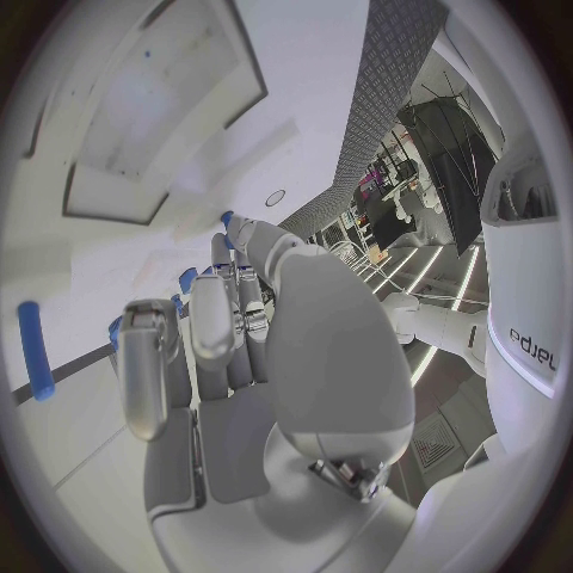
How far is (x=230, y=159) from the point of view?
0.08m

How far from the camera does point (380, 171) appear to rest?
6.233 feet

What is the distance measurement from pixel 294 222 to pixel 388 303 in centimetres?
32.1

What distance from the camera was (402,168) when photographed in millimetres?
1554

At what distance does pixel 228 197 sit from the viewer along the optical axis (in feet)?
0.35

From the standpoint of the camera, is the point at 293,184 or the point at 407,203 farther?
the point at 407,203

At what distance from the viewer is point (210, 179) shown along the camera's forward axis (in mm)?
79

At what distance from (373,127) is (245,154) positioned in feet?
0.50

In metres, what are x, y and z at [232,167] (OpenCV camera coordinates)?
(-0.028, -0.056, 0.082)

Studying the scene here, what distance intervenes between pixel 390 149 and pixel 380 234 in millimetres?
1171

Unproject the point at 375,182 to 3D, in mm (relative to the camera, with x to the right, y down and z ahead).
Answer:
(1381, -1212, 1908)

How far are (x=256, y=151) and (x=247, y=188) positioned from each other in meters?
0.03

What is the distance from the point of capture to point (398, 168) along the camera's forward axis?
1.59 m

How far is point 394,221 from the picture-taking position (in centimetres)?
233.1

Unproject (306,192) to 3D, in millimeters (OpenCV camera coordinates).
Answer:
(34, -98, 196)

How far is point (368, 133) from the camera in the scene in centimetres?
13.4

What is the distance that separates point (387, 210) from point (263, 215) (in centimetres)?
299.7

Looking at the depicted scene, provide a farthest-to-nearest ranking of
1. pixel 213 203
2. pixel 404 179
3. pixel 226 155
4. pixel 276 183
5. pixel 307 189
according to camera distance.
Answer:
1. pixel 404 179
2. pixel 307 189
3. pixel 276 183
4. pixel 213 203
5. pixel 226 155

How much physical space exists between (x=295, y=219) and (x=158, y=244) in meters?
0.24

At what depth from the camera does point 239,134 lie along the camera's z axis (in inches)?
2.53

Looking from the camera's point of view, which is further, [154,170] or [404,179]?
[404,179]

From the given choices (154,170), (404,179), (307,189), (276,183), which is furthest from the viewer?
(404,179)

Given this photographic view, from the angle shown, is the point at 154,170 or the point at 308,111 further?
the point at 308,111
